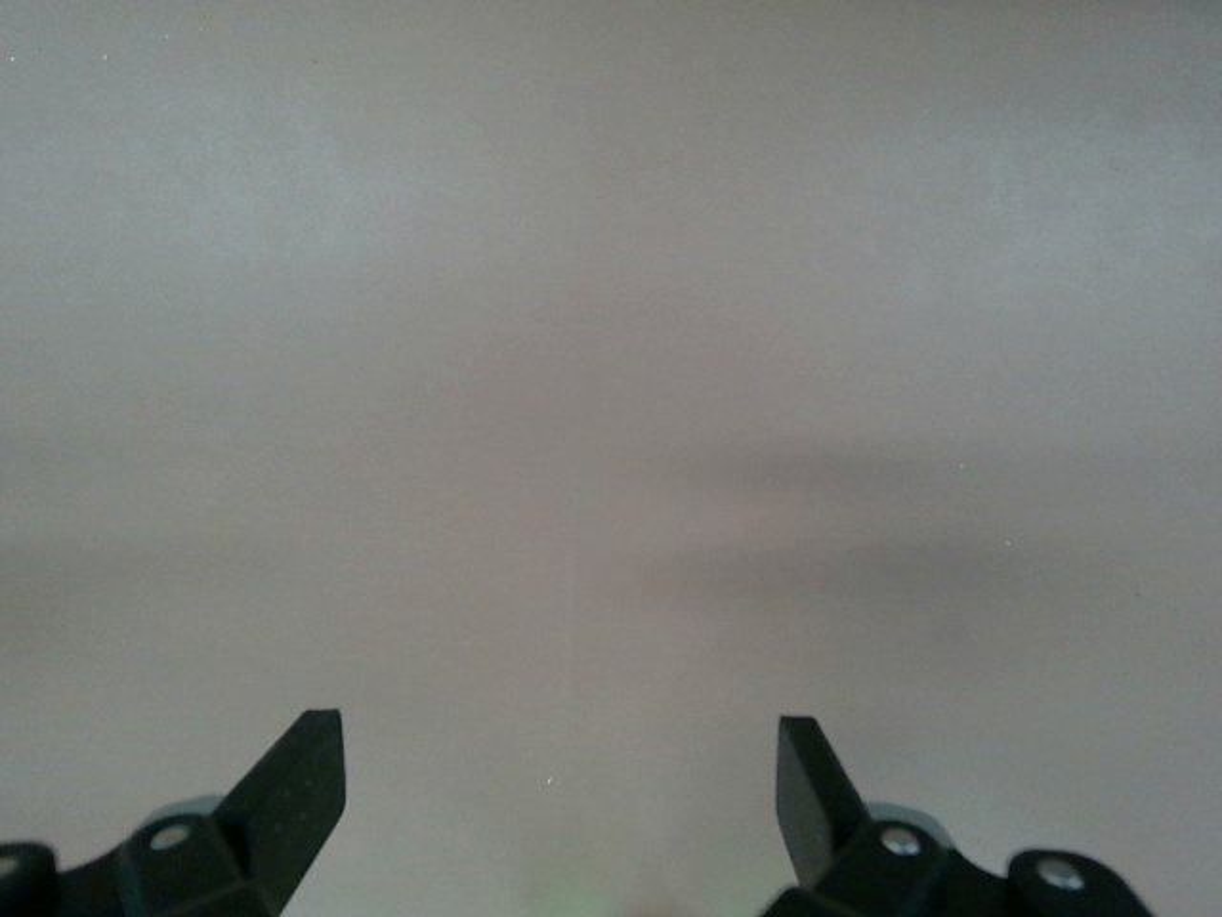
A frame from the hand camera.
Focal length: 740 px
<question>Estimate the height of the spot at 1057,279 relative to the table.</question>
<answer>Its height is 0.0 cm.</answer>
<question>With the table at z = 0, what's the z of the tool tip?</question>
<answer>I'd estimate 40.4 cm.</answer>
